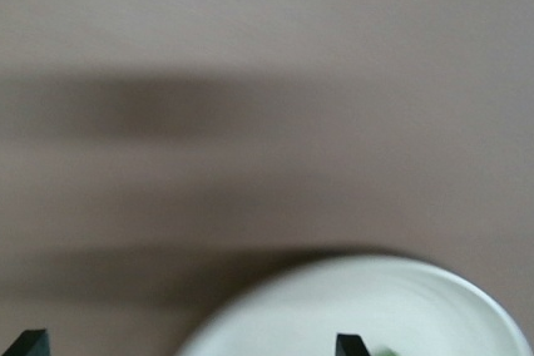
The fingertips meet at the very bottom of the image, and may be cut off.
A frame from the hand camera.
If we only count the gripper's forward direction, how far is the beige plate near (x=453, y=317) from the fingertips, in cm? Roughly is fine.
Looks like 8 centimeters.
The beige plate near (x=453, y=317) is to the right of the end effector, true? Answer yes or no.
Yes.
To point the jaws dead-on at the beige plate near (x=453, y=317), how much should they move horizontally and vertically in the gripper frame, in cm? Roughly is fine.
It's 13 centimeters to the right and 3 centimeters down.
